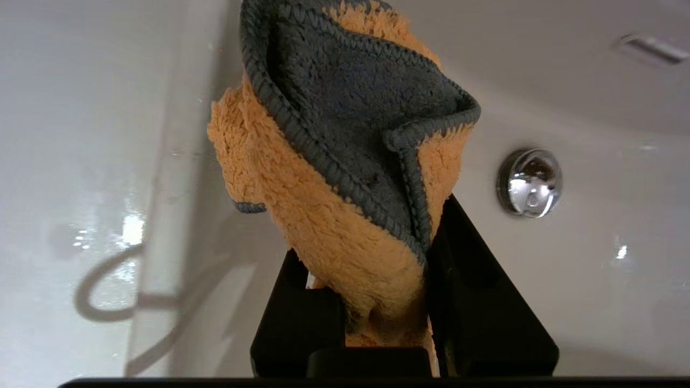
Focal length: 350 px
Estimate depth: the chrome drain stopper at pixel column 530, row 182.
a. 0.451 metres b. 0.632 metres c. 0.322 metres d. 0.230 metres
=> c. 0.322 metres
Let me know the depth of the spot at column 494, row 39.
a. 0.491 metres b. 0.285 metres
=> b. 0.285 metres
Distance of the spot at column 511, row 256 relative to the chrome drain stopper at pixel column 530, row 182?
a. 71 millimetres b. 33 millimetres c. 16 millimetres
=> a. 71 millimetres
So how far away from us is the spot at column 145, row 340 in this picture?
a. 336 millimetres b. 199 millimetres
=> b. 199 millimetres
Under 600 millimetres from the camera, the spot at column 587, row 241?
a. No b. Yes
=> b. Yes
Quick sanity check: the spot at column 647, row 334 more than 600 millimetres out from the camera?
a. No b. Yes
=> a. No
